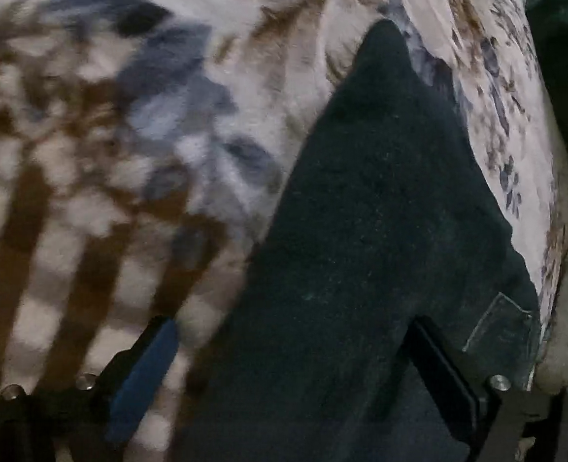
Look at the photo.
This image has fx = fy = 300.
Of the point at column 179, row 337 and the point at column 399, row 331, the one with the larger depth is the point at column 399, row 331.
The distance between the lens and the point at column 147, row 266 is 8.4 centimetres.
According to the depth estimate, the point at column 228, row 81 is 9.2 centimetres from the camera.
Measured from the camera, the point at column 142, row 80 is 7.8 centimetres away.
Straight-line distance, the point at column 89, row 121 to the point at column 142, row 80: 2.1 centimetres.
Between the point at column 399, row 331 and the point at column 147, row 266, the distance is 9.7 centimetres.
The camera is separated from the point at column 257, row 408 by 8.6 centimetres.
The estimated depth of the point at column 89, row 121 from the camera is 7.1 centimetres.
